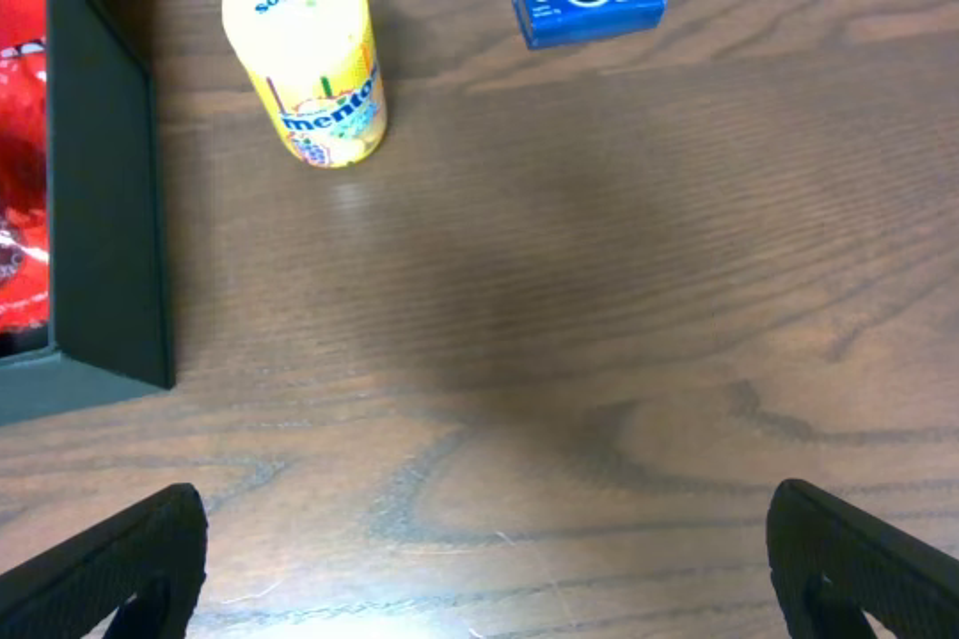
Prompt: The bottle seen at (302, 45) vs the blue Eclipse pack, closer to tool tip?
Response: the bottle

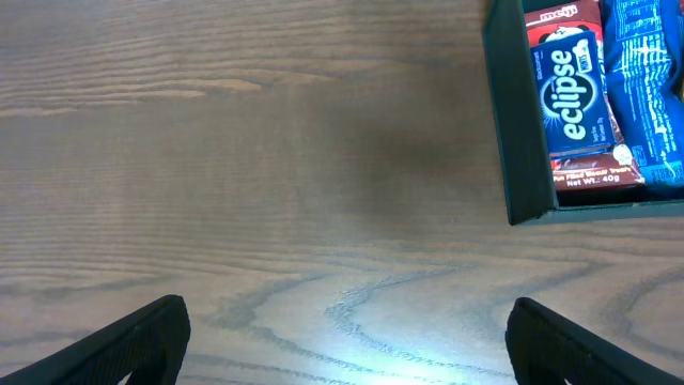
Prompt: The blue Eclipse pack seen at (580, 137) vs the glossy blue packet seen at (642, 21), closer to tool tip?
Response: the blue Eclipse pack

